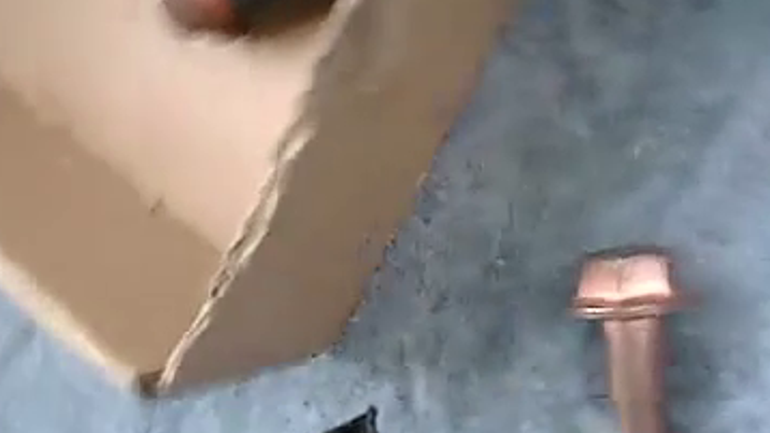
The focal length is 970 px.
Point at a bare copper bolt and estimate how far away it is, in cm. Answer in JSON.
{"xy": [629, 330], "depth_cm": 15.2}
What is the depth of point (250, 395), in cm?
19.7
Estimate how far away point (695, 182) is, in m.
0.15
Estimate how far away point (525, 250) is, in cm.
16.7
